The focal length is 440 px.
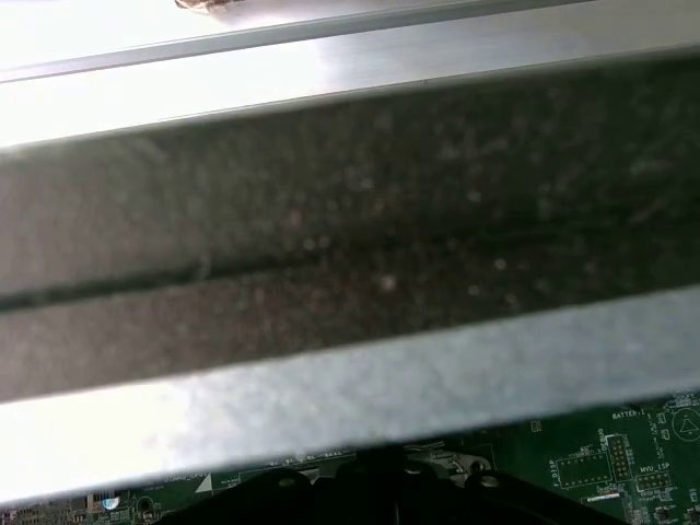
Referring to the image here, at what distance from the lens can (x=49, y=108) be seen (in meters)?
0.208

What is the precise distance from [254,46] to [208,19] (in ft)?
0.086

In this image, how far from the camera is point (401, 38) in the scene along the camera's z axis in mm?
213

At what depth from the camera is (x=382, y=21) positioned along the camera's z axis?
21.4 centimetres

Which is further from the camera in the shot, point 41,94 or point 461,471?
point 41,94

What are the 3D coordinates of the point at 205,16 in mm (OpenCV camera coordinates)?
(-71, -124, 211)

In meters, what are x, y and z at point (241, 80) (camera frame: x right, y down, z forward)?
(-0.052, -0.092, 0.210)

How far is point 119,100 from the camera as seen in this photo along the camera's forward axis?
0.683 feet

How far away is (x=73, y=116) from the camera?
20.7cm

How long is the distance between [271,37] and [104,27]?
0.083 metres

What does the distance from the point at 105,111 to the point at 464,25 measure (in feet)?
0.594

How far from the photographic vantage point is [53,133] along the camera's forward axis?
206 millimetres

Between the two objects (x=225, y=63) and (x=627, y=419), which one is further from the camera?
(x=225, y=63)

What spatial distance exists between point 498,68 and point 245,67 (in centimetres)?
12.4

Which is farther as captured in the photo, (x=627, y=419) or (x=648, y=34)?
(x=648, y=34)

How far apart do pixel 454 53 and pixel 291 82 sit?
8.1cm

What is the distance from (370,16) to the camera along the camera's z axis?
21.3 centimetres

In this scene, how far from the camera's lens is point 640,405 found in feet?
0.553

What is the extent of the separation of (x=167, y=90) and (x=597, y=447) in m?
0.245

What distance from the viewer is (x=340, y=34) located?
21.3 cm

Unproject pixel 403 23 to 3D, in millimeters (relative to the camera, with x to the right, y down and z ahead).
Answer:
(27, -122, 214)
